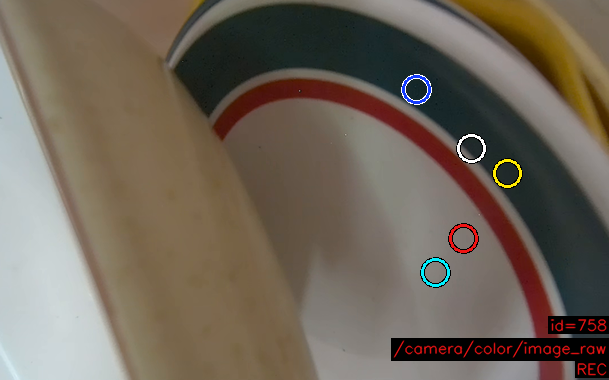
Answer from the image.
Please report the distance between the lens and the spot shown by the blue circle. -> About 8 centimeters
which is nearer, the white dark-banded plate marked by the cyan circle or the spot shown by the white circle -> The spot shown by the white circle
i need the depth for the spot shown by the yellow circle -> About 8 centimeters
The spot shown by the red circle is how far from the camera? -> About 9 centimeters
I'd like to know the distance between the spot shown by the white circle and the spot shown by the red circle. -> About 2 centimeters
